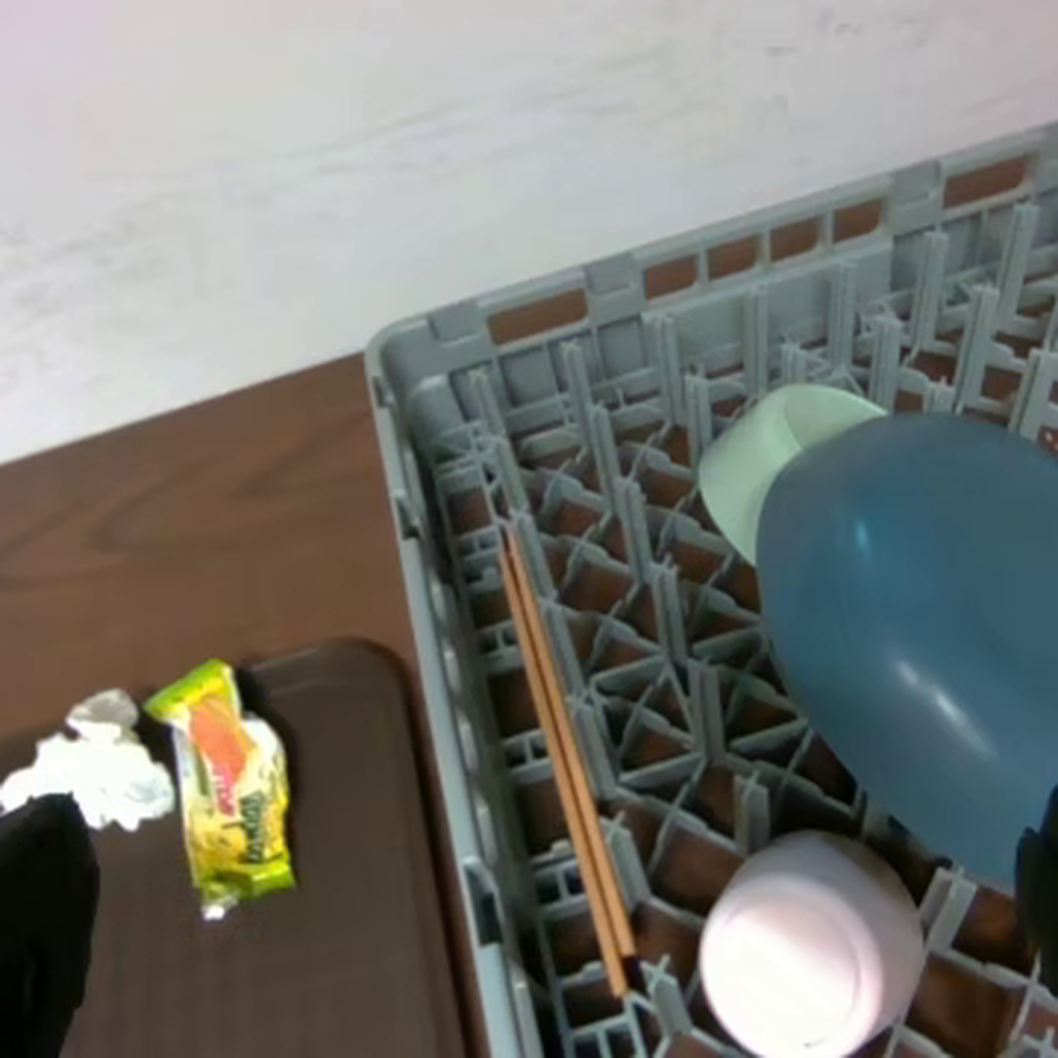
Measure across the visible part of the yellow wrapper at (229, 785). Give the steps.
Physical size ≈ 12.2 cm
Edges: (198, 668), (259, 895)
Size in the image = √((259 − 198)² + (895 − 668)²) = 235 px
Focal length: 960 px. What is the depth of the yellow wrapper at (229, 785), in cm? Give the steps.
Distance = focal length × physical size / size in the image = 960 × 12.2 / 235 = 49.8 cm
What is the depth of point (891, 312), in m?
0.574
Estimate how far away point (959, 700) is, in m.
0.310
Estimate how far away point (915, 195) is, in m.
0.552
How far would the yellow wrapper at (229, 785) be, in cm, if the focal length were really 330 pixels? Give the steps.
Distance = focal length × physical size / size in the image = 330 × 12.2 / 235 = 17.1 cm
